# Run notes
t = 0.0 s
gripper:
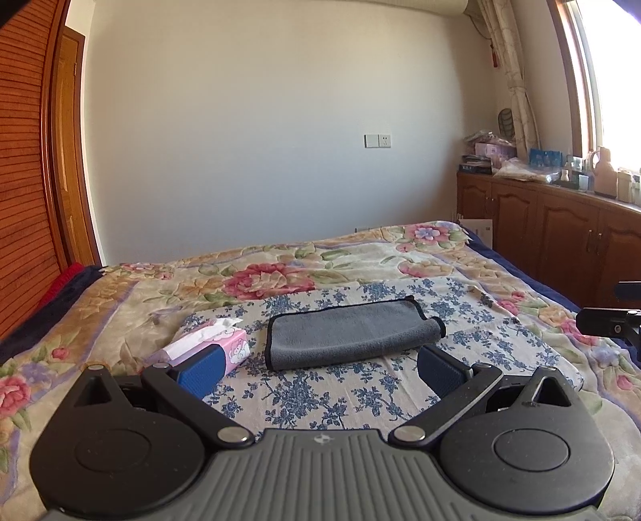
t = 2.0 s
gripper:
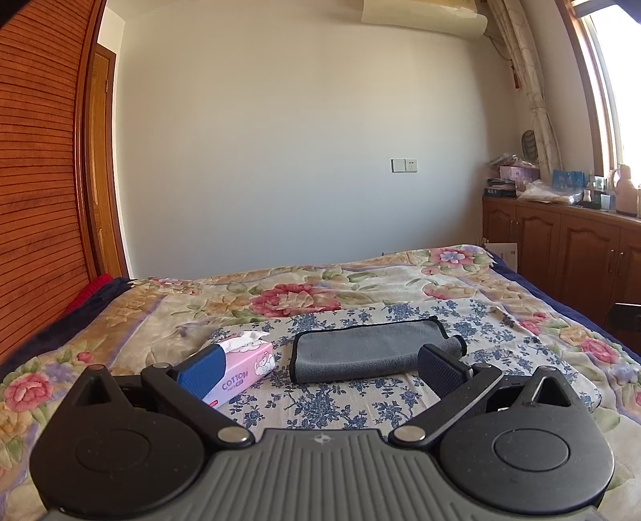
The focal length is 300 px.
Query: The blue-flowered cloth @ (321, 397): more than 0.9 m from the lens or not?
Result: nope
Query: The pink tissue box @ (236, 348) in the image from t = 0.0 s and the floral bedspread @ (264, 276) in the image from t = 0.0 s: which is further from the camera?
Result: The floral bedspread.
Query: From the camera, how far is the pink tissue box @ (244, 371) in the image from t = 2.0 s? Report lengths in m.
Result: Roughly 0.425 m from the viewpoint.
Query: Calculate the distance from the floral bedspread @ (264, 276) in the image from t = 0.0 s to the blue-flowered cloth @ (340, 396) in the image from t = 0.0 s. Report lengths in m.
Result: Straight line: 0.554 m.
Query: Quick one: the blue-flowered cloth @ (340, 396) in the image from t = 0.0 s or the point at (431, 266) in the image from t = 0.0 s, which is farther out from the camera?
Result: I think the point at (431, 266) in the image from t = 0.0 s.
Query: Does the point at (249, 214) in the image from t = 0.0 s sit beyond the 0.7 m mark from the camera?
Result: yep
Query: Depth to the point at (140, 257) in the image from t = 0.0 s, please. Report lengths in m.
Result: Close to 1.693 m.
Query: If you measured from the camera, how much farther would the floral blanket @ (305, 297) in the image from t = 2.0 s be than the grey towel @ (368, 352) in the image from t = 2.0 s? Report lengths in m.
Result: About 0.371 m further away.
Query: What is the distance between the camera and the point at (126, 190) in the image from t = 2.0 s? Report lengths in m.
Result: 1.624 m, roughly.
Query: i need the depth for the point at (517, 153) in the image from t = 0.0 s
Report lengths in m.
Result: Estimated at 1.453 m.
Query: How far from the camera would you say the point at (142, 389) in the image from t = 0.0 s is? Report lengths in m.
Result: Its depth is about 0.081 m.
